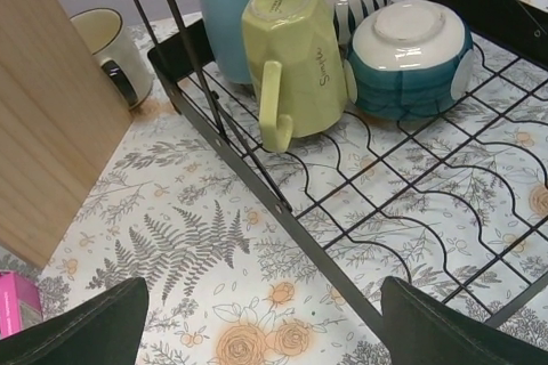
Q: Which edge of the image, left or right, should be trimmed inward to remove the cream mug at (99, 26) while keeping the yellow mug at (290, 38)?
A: Left.
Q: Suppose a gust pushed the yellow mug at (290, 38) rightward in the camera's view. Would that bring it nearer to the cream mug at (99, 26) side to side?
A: No.
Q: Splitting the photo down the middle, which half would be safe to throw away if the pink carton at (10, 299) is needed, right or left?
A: Right.
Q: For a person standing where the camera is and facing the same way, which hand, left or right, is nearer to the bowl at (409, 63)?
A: Right.
